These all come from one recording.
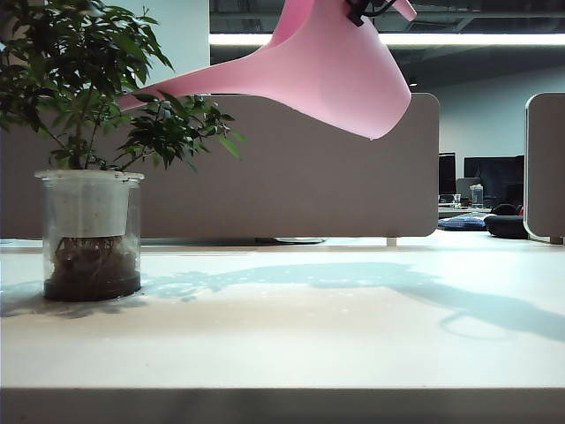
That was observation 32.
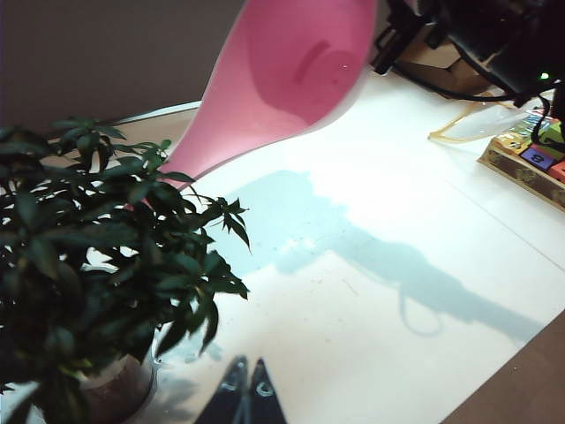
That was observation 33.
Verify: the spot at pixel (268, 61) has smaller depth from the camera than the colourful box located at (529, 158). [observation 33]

yes

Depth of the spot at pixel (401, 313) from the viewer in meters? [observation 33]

About 0.556 m from the camera.

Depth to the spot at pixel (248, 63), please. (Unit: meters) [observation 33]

Estimated at 0.373 m.

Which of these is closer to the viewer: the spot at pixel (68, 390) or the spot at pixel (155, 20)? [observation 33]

The spot at pixel (68, 390).

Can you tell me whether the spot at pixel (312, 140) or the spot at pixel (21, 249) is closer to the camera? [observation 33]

The spot at pixel (21, 249) sits closer.

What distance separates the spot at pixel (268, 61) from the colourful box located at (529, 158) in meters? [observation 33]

Looks like 0.646 m.

